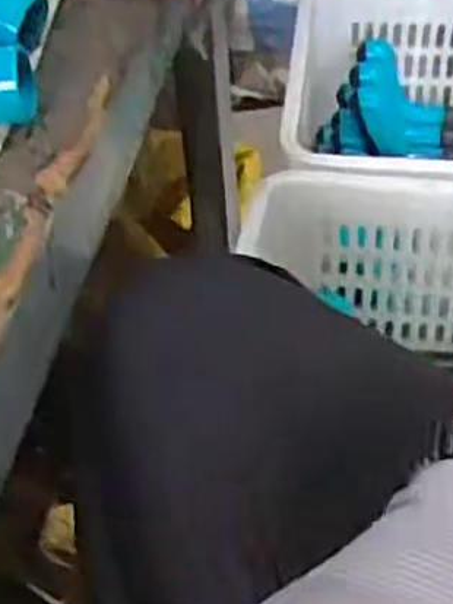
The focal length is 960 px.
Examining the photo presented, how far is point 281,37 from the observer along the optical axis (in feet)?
4.65

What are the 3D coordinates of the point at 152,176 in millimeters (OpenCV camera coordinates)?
(-64, -108, 862)

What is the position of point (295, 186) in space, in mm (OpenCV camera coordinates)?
(61, -99, 850)

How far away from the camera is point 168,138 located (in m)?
0.84

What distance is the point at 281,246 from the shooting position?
2.969 ft

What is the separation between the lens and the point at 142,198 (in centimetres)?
87.6

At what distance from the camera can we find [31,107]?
39.7 cm

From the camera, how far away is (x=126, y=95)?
1.523ft

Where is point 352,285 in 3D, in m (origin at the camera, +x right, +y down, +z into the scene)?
(0.124, -0.015, 0.943)

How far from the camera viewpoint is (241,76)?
56.51 inches

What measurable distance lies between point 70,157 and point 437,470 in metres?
0.22

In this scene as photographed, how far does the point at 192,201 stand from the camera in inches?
34.28

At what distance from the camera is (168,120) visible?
0.84 meters
